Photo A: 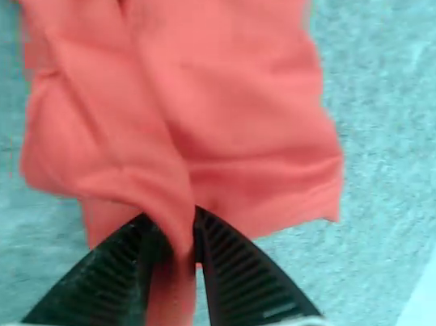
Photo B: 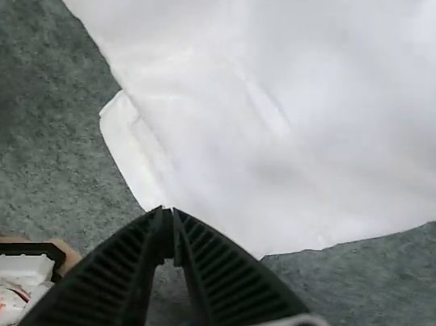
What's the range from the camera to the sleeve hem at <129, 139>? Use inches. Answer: around 7.2 inches
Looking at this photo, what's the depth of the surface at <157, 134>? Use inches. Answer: around 7.0 inches
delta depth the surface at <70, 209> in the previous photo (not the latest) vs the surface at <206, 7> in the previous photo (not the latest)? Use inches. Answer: around 0.9 inches
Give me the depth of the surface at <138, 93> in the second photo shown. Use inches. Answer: around 6.6 inches
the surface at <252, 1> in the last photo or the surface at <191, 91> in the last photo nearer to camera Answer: the surface at <252, 1> in the last photo
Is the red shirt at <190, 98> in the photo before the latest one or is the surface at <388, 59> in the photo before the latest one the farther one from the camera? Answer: the surface at <388, 59> in the photo before the latest one
